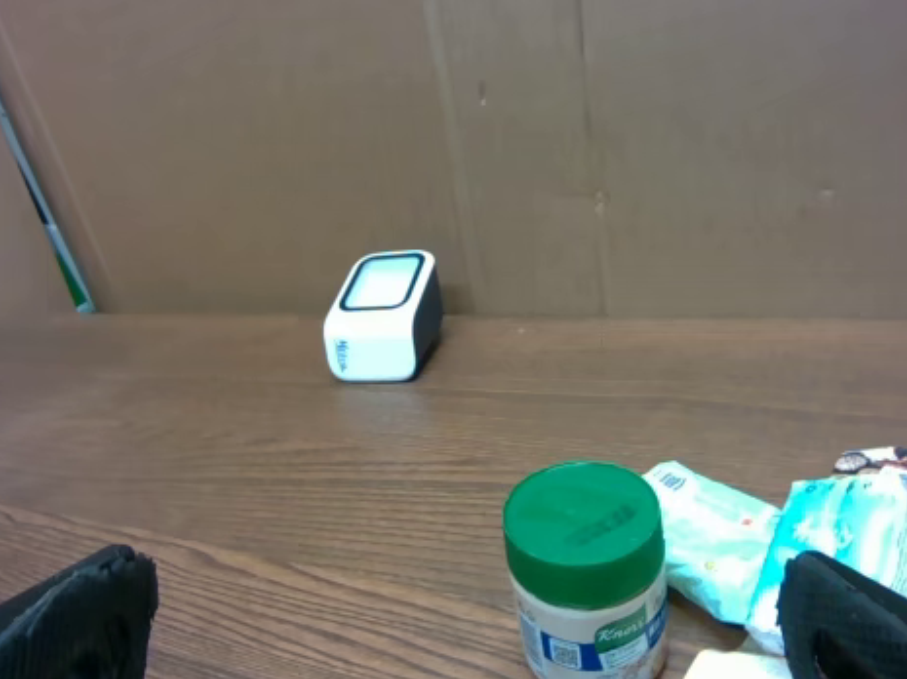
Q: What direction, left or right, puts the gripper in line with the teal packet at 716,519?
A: right
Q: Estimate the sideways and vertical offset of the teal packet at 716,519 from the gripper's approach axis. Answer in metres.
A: 0.120 m right, 0.144 m down
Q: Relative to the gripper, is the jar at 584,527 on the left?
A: nope
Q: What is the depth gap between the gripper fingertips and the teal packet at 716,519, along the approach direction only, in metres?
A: about 0.187 m
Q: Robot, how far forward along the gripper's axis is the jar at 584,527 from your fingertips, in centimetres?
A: about 12.7 cm
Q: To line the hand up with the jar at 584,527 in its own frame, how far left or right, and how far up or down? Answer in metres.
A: 0.040 m right, 0.098 m down
